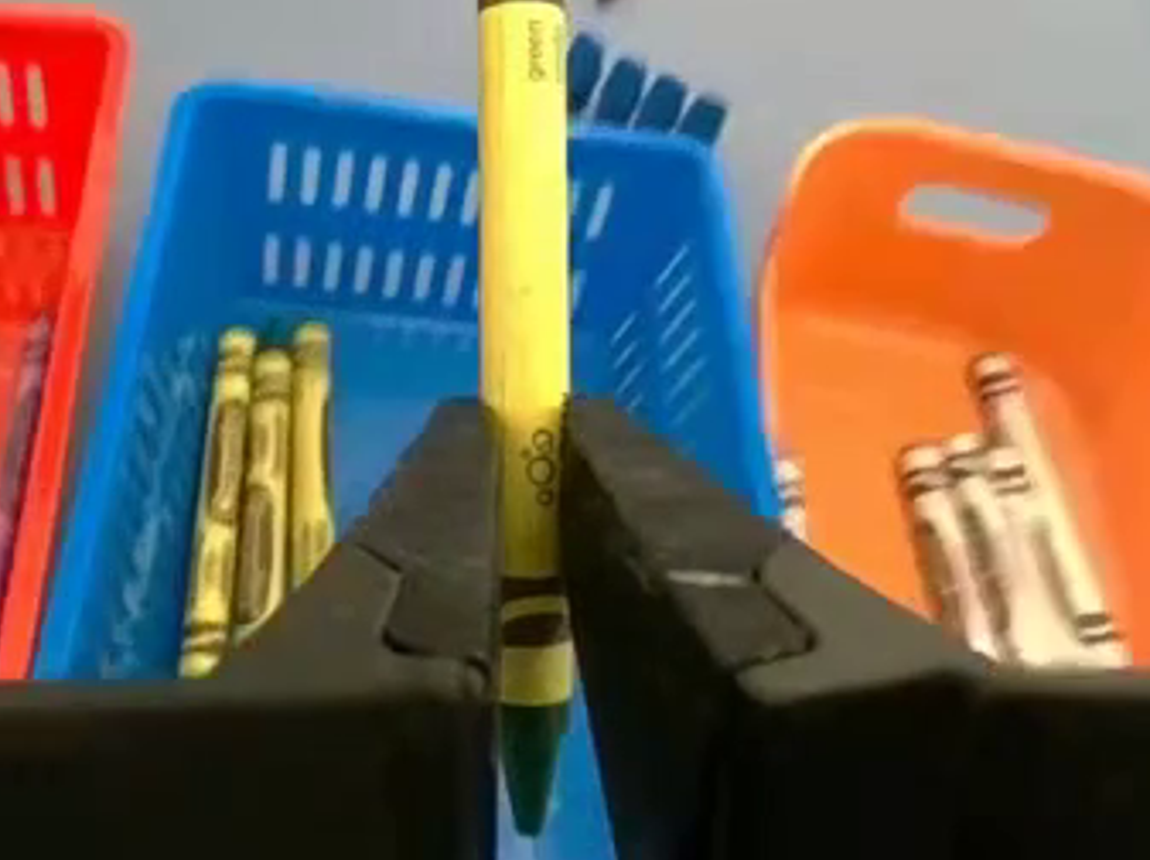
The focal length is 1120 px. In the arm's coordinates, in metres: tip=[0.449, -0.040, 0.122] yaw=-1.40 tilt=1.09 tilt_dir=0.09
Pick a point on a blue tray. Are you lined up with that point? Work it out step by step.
Blue tray: at (312, 216)
Going straight down, the gripper lands at: (382, 821)
Gap right in the picture ~ -0.023 m
Gap up in the picture ~ 0.115 m
Picture right, in the arm's axes = (cos(yaw), sin(yaw)) = (cos(-1.40), sin(-1.40)) = (0.170, -0.985)
Picture up, in the arm's axes = (-sin(yaw), cos(yaw)) = (0.985, 0.170)
Move = gap right * picture right + gap up * picture up = -0.023 * (0.170, -0.985) + 0.115 * (0.985, 0.170) = (0.109, 0.042) m
Goal = tip + move = (0.449, -0.040) + (0.109, 0.042) = (0.558, 0.002) m
Distance to move = sqrt(0.109**2 + 0.042**2) = 0.117 m
Lined up (within 0.02 m)? 0.117 >= 0.02, so no
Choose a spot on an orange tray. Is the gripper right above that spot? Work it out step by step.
Orange tray: at (1117, 288)
Going straight down, the gripper lands at: (382, 821)
Gap right in the picture ~ 0.162 m
Gap up in the picture ~ 0.109 m
Picture right, in the arm's axes = (cos(yaw), sin(yaw)) = (cos(-1.40), sin(-1.40)) = (0.170, -0.985)
Picture up, in the arm's axes = (-sin(yaw), cos(yaw)) = (0.985, 0.170)
Move = gap right * picture right + gap up * picture up = 0.162 * (0.170, -0.985) + 0.109 * (0.985, 0.170) = (0.135, -0.141) m
Goal = tip + move = (0.449, -0.040) + (0.135, -0.141) = (0.584, -0.181) m
Distance to move = sqrt(0.135**2 + (-0.141)**2) = 0.195 m
Lined up (within 0.02 m)? 0.195 >= 0.02, so no
